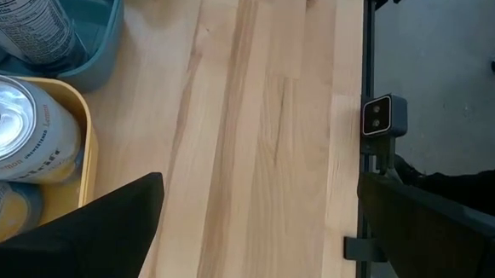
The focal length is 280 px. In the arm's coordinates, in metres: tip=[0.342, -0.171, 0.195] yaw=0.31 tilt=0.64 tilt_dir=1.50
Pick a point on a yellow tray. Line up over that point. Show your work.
Yellow tray: pixel (66, 198)
Spot straight below the gripper: (200, 198)
Gap right in the image ≈ -0.131 m
Gap up in the image ≈ -0.001 m
Image right, in the arm's axes = (cos(yaw), sin(yaw)) = (cos(0.31), sin(0.31)) = (0.952, 0.305)
Image up, in the arm's axes = (-sin(yaw), cos(yaw)) = (-0.305, 0.952)
Move = gap right * image right + gap up * image up = -0.131 * (0.952, 0.305) + (-0.001) * (-0.305, 0.952) = (-0.124, -0.041) m
Goal = tip + move = (0.342, -0.171) + (-0.124, -0.041) = (0.218, -0.212) m
Distance to move = sqrt((-0.124)^2 + (-0.041)^2) = 0.131 m
Lined up to begin with (within 0.02 m)? 0.131 >= 0.02, so no
